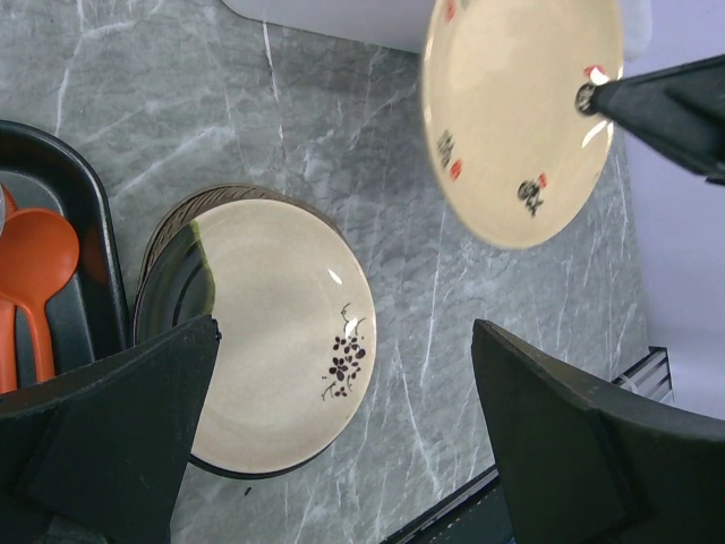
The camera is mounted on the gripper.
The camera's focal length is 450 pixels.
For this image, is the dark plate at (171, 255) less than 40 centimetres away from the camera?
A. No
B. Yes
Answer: B
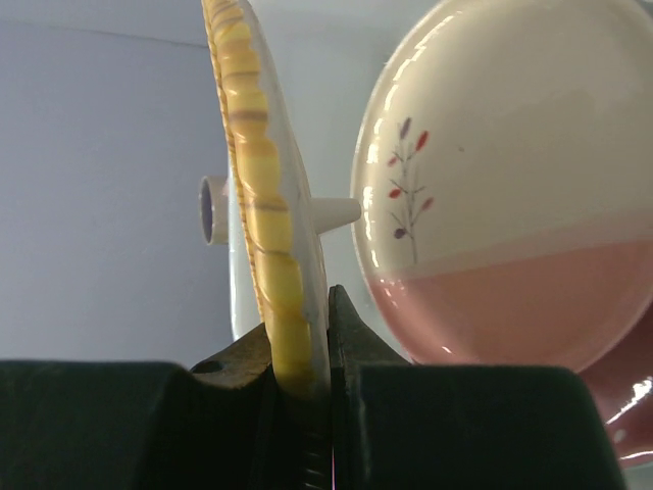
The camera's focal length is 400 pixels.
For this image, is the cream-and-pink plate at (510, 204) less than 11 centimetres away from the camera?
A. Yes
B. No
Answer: B
